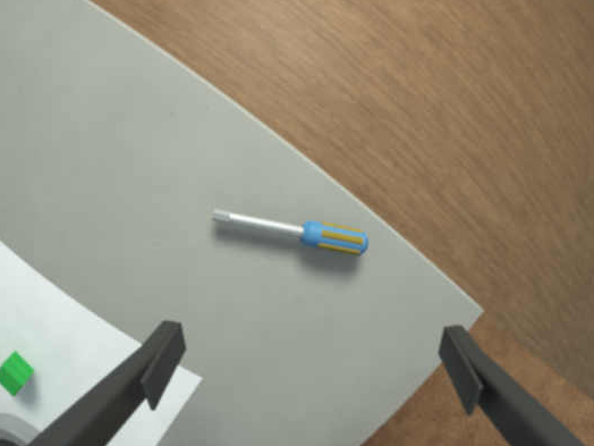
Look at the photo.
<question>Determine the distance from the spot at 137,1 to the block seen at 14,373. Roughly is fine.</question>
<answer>95 cm</answer>
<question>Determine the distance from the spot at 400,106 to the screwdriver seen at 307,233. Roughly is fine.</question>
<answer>84 cm</answer>
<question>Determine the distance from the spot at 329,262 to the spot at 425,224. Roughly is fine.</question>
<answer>85 cm</answer>
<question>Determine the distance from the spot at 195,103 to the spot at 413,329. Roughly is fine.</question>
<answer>21 cm</answer>
